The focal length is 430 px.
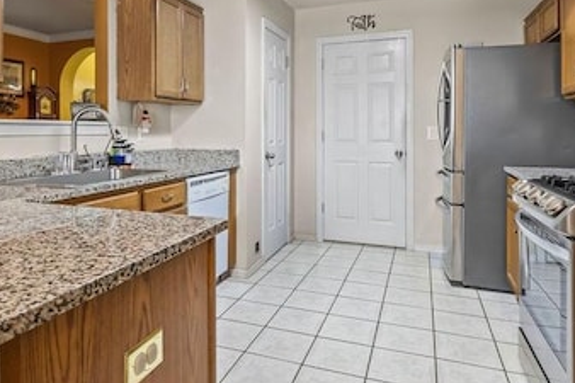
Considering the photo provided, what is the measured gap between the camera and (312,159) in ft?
14.3

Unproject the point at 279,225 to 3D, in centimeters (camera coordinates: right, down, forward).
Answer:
(-9, 29, 405)

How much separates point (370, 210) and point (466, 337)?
1.89 metres

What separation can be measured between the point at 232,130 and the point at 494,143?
1.86 metres

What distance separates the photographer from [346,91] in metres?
4.18

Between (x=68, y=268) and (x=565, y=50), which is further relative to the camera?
(x=565, y=50)

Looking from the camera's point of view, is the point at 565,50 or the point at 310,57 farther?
the point at 310,57

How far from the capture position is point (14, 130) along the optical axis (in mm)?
2145

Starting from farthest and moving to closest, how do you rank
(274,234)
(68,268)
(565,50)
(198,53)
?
(274,234)
(198,53)
(565,50)
(68,268)

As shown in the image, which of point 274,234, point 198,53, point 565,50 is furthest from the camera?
point 274,234

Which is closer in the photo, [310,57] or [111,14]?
[111,14]

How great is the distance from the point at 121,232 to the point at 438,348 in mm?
1935

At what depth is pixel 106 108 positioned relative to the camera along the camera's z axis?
109 inches

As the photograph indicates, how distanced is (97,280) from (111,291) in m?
0.08

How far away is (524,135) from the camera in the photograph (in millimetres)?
2957

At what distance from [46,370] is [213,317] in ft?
1.51

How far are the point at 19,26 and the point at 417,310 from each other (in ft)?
17.7

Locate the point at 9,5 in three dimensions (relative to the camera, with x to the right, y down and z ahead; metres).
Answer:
(-2.92, -1.95, 4.15)

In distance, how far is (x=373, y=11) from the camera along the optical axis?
4.02m

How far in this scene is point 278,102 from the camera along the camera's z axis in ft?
12.7

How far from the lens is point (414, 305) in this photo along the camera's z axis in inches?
113

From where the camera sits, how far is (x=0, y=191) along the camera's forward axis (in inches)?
63.4

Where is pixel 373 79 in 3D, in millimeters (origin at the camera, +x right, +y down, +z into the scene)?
(806, -1099, 4093)
